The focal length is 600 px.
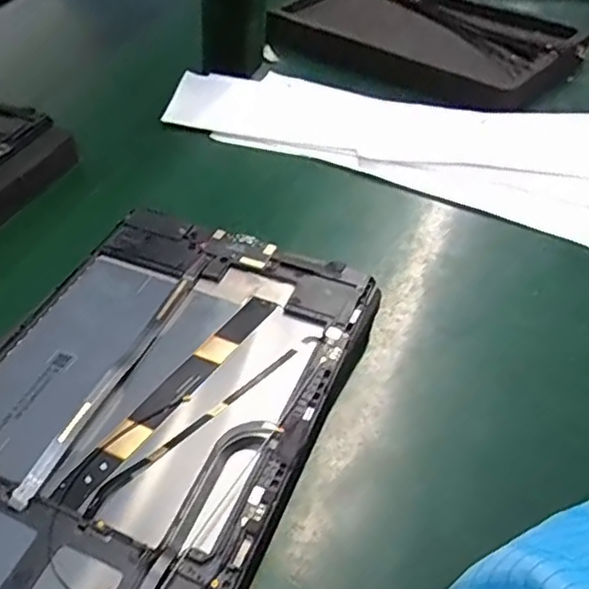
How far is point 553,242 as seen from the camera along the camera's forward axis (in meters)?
0.408

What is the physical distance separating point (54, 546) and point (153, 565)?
0.038m

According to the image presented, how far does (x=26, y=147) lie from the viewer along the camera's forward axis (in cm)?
42.6

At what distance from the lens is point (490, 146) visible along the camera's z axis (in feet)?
1.561

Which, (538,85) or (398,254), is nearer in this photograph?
(398,254)

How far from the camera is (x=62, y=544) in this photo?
0.680 feet

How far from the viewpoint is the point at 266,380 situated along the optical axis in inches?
10.83

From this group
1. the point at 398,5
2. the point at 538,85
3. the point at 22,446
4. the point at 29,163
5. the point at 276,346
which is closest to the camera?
the point at 22,446

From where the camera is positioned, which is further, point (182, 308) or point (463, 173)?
point (463, 173)

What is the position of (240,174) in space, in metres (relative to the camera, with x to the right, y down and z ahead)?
(-0.040, -0.084, 0.444)

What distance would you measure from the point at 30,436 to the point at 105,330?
6.6 centimetres

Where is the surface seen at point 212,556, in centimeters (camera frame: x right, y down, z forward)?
(-3.0, 9.6, 21.0)

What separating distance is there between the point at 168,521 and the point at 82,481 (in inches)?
1.56

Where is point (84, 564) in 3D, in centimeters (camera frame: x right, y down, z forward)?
(-7.6, 9.8, 20.3)

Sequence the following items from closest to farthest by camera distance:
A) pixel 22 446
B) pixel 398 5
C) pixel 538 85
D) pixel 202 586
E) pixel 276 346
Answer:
pixel 202 586 < pixel 22 446 < pixel 276 346 < pixel 538 85 < pixel 398 5

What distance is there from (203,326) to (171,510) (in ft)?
0.326

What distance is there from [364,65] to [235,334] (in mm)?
355

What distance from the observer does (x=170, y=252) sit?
0.330 meters

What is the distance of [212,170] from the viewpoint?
0.443 m

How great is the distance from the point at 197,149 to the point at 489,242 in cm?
21.3

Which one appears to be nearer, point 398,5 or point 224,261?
point 224,261

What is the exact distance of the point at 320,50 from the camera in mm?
577

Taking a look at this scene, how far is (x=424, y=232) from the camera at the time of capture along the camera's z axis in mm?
402
